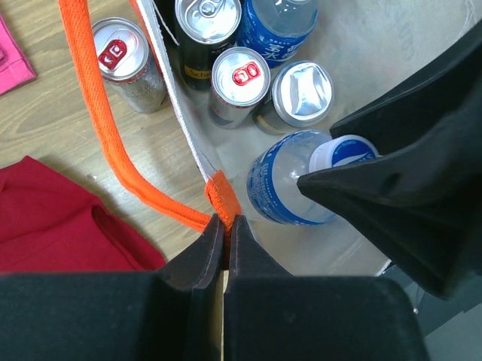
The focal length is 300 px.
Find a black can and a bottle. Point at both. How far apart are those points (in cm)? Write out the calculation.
Black can: pixel (205, 35), depth ≈ 23.8 cm
Bottle: pixel (275, 26), depth ≈ 23.0 cm
Gap in the image plane ≈ 5.6 cm
Depth gap = 23.8 − 23.0 = 0.8 cm
Straight-line distance = √(gap in the image plane² + depth gap²) = √(5.6² + 0.8²) = 5.7 cm
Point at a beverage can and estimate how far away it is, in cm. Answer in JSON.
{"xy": [126, 59], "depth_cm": 24.2}
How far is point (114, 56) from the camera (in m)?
0.240
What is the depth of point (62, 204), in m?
0.345
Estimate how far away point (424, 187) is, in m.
0.073
